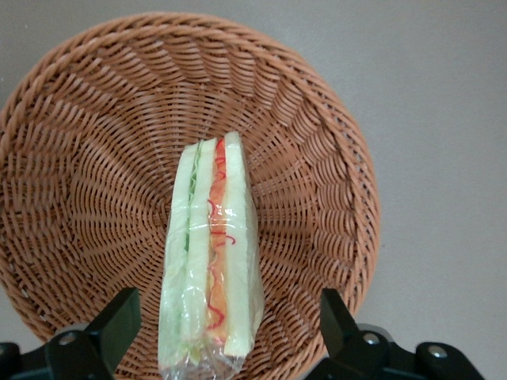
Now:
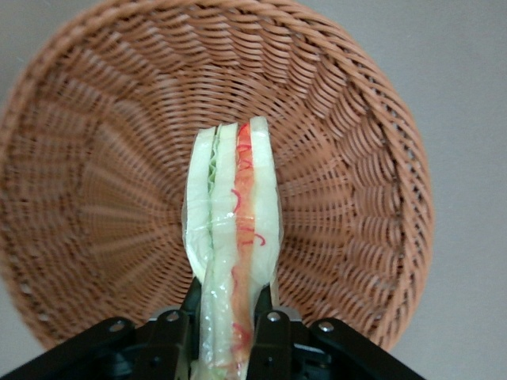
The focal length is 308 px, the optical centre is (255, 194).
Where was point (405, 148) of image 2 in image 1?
[354, 152]
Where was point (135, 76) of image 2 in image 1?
[116, 94]
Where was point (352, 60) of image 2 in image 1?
[307, 80]
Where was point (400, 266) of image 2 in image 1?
[355, 250]
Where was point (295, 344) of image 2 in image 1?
on the gripper
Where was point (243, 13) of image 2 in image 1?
[211, 40]
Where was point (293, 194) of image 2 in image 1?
[264, 194]
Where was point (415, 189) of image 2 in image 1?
[364, 186]
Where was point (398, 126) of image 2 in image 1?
[347, 134]
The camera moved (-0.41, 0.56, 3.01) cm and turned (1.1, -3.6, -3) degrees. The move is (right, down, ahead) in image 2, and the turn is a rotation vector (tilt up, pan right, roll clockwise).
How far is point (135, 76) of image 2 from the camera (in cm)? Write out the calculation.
Same point in image 1: (116, 94)
Lens distortion: small
Corrected for the turn = (116, 94) rotated by (-1.1, 3.6, 3) degrees = (144, 97)
Parallax in y = 97 - 76 = 21 px
Pixels from centre = 97 - 194 = -97 px
Depth = (focal length · move down - pixels from centre · move ahead) / parallax = (308 · 0.56 - (-97) · 3.01) / 21 = (172.48 - (-291.97)) / 21 = 464.45 / 21 = 22.1 cm
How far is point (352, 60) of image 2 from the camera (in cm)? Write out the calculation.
Same point in image 1: (307, 80)
Lens distortion: small
Corrected for the turn = (307, 80) rotated by (-1.1, 3.6, 3) degrees = (333, 89)
Parallax in y = 89 - 60 = 29 px
Pixels from centre = 89 - 194 = -105 px
Depth = (focal length · move down - pixels from centre · move ahead) / parallax = (308 · 0.56 - (-105) · 3.01) / 29 = (172.48 - (-316.05)) / 29 = 488.53 / 29 = 16.8 cm
